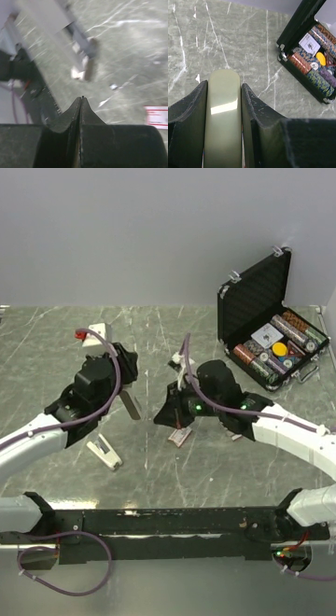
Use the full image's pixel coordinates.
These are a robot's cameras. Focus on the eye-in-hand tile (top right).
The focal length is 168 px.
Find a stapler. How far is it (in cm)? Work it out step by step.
Pixel: (222, 112)
Edges: (206, 118), (241, 119)
Size in the image = √((241 - 206)² + (119 - 118)²) = 35 px
Physical size ≈ 2.6 cm
Depth = focal length · physical size / size in the image = 168 · 2.6 / 35 = 12.5 cm
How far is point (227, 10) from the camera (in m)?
0.54
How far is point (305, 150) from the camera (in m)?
0.03
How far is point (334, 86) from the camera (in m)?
0.51
